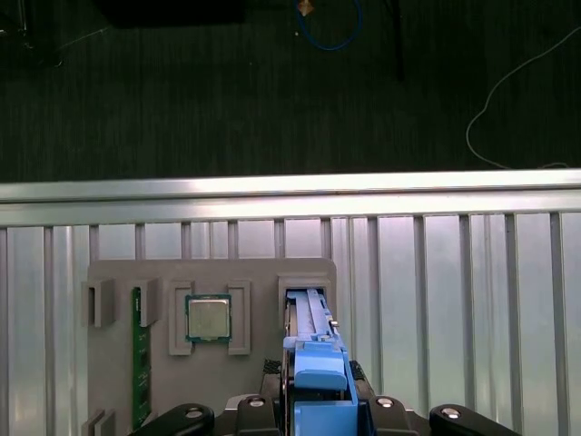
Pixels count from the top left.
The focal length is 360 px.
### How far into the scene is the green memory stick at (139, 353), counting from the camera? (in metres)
0.275 metres.

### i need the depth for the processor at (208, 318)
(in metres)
0.282 metres.

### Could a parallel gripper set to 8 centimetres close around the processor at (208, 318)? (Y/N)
Y.

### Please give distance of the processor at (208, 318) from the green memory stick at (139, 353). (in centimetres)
5.8 centimetres.

